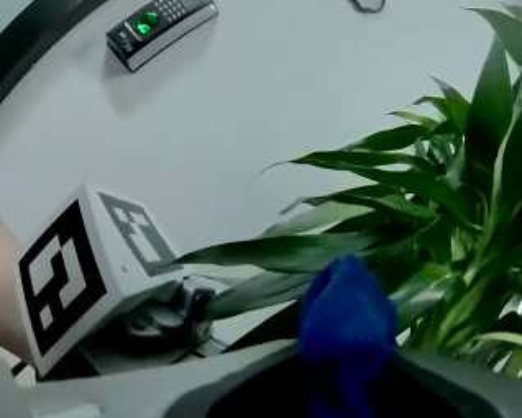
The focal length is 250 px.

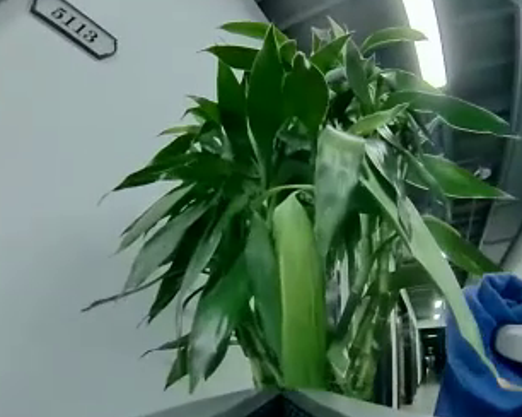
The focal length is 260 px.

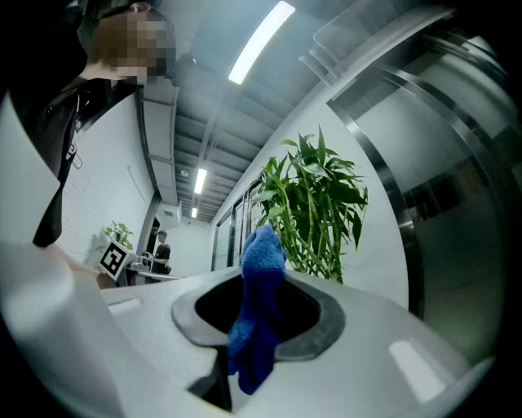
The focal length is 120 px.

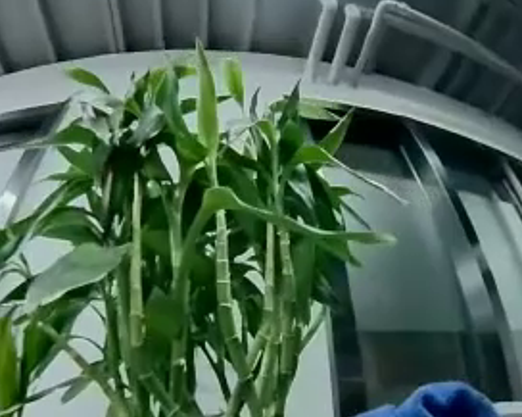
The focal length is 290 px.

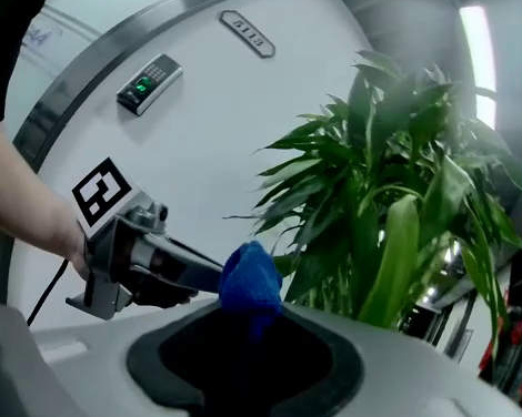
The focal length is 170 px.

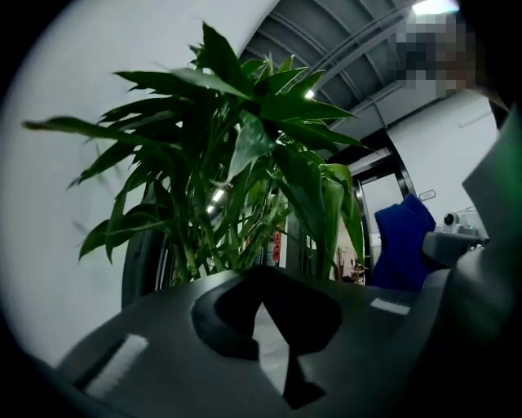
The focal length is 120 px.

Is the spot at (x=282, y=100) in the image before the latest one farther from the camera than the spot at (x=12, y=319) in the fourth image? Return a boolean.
true
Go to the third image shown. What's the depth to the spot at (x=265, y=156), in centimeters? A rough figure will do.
225 centimeters
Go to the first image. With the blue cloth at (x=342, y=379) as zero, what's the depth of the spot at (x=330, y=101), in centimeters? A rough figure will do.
41 centimeters
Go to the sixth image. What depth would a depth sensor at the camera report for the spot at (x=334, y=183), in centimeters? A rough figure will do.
17 centimeters
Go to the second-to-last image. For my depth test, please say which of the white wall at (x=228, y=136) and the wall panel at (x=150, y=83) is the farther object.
the white wall
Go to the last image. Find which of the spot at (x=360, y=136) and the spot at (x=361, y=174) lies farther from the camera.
the spot at (x=361, y=174)
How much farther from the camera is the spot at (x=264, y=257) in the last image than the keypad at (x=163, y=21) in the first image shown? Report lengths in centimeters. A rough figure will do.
354 centimeters
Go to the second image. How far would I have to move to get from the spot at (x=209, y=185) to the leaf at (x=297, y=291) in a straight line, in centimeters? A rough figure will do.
22 centimeters
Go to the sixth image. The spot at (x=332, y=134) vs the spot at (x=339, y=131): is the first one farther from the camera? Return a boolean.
false
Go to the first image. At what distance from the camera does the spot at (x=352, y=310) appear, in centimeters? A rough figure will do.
8 centimeters
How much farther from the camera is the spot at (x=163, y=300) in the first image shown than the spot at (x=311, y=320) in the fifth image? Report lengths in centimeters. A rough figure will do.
7 centimeters
